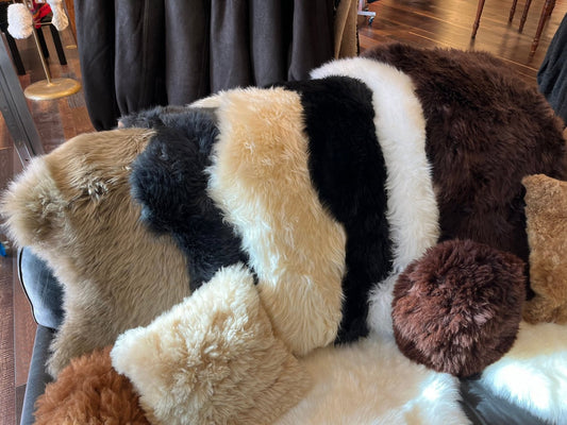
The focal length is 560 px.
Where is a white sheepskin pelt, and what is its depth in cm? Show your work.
Position in the image: (400, 172)
Edges: (385, 64), (392, 332)
Span in the image = sqrt((392 - 385)^2 + (332 - 64)^2) = 268 px
Actual span: about 72.9 cm
Depth = focal length * actual span / span in the image = 560 * 72.9 / 268 = 152.3 cm
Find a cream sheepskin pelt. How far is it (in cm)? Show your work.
Position in the image: (280, 214)
Edges: (244, 90), (318, 345)
Span in the image = sqrt((318 - 244)^2 + (345 - 90)^2) = 266 px
Actual span: about 68.0 cm
Depth = focal length * actual span / span in the image = 560 * 68.0 / 266 = 143.2 cm
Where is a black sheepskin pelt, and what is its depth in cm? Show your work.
Position in the image: (350, 185)
Edges: (333, 77), (367, 332)
Span in the image = sqrt((367 - 333)^2 + (332 - 77)^2) = 257 px
Actual span: about 69.0 cm
Depth = focal length * actual span / span in the image = 560 * 69.0 / 257 = 150.4 cm
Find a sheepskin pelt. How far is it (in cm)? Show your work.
Position in the image: (183, 189)
Edges: (160, 108), (209, 278)
Span in the image = sqrt((209 - 160)^2 + (278 - 108)^2) = 177 px
Actual span: about 44.3 cm
Depth = focal length * actual span / span in the image = 560 * 44.3 / 177 = 140.2 cm
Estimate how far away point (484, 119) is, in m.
1.542
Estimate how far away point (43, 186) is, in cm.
130.0
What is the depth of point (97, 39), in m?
2.002
